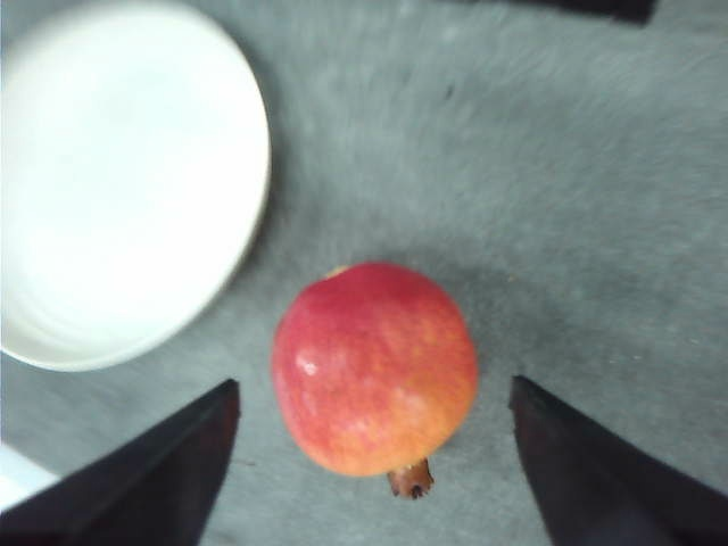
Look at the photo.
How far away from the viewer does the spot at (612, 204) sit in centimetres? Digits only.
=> 22.2
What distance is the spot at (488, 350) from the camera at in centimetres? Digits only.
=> 22.5
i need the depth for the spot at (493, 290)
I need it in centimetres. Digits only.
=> 22.9
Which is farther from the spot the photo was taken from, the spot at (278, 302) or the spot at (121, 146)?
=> spot at (121, 146)
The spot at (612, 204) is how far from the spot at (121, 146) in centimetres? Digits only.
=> 25.9
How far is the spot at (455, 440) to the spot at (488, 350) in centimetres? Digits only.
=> 4.1
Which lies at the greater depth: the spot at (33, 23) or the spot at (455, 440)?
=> spot at (33, 23)
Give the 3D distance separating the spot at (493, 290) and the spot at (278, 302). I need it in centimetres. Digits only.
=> 10.4
